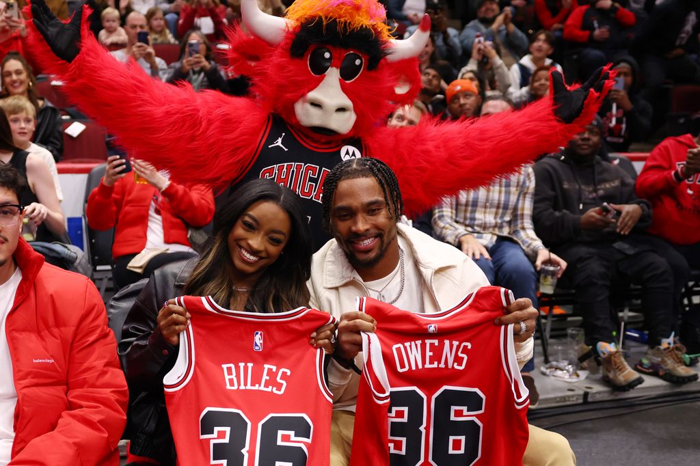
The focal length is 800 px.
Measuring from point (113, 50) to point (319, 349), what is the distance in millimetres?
5157

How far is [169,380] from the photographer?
7.11 ft

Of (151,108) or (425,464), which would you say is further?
(151,108)

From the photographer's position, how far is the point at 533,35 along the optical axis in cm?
875

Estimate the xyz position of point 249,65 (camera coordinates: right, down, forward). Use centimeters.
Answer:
(-42, -71, 336)

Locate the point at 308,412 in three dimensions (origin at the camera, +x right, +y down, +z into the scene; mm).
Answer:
(-114, 496, 2203)

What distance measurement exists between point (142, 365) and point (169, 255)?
1.83 metres

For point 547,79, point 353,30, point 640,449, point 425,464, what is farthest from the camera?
point 547,79

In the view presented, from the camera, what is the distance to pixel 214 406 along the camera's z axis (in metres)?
2.17

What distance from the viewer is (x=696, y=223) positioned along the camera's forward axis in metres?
5.00

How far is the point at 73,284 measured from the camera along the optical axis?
2.31m

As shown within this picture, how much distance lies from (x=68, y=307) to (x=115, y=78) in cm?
124

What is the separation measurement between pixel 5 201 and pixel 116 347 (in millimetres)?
520

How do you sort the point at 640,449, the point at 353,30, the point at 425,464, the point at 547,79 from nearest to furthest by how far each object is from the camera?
the point at 425,464
the point at 353,30
the point at 640,449
the point at 547,79

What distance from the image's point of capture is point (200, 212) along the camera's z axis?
3.98 metres

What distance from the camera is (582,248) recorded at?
188 inches

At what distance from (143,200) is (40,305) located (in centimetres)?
204

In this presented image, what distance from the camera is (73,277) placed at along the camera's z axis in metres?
2.34

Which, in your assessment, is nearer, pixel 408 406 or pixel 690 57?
pixel 408 406

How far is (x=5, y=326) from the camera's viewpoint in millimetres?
2215

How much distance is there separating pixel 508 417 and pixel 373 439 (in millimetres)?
391

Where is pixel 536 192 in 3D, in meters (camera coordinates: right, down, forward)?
(1.13, -0.25, 4.83)
